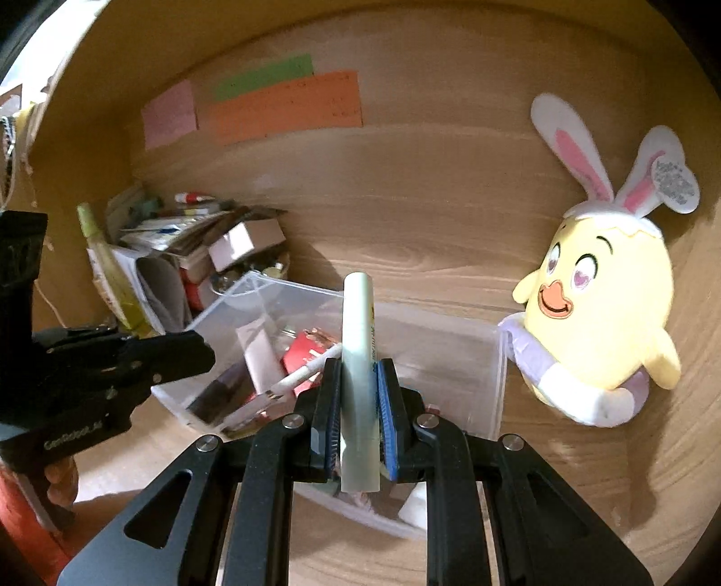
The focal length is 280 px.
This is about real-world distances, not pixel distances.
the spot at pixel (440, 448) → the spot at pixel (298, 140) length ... 31.5 cm
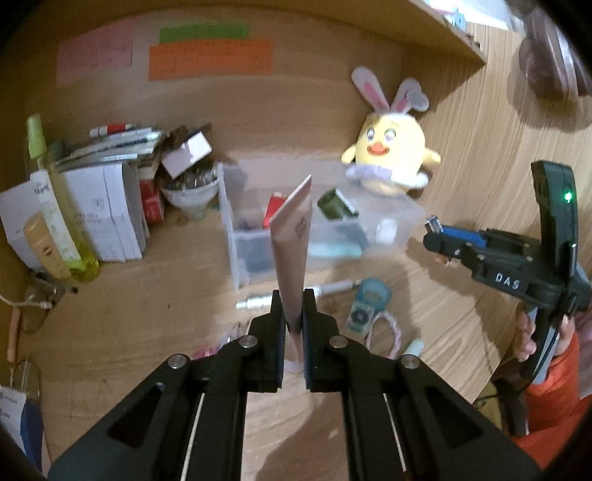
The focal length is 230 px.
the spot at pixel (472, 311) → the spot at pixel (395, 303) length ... 13.1 cm
